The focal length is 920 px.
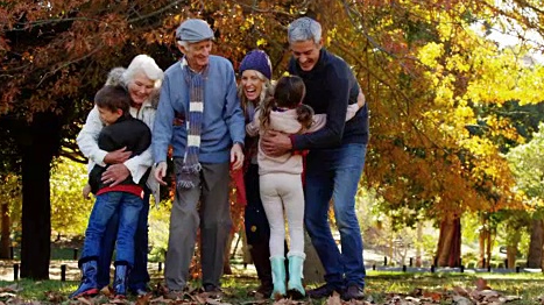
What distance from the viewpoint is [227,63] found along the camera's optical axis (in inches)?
287

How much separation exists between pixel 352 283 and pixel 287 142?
118 centimetres

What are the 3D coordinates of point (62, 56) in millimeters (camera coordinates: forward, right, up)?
(12270, -2798, 1282)

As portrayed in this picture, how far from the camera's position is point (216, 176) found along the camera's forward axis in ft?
23.5

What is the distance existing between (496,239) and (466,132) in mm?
36063

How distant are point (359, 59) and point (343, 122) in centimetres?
743

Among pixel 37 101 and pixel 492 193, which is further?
pixel 492 193

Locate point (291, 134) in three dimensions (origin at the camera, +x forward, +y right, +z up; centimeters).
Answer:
(680, 15, 13)

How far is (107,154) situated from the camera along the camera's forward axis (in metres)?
6.99

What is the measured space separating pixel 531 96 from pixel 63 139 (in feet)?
31.9

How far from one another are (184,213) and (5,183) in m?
18.9

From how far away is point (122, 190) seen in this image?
23.0ft

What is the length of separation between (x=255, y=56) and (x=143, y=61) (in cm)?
87

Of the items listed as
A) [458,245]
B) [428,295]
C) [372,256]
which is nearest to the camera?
[428,295]

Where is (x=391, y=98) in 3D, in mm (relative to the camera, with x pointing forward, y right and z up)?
(15412, 2014, 909)

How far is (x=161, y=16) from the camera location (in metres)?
12.4

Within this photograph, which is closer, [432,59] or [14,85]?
[14,85]

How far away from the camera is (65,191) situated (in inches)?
1288

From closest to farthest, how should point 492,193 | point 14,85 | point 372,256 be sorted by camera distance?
1. point 14,85
2. point 492,193
3. point 372,256

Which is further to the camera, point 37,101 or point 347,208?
point 37,101

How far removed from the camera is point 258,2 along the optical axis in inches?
473

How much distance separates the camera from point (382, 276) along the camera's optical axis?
87.4 ft

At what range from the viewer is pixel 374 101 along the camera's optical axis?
14.5 m
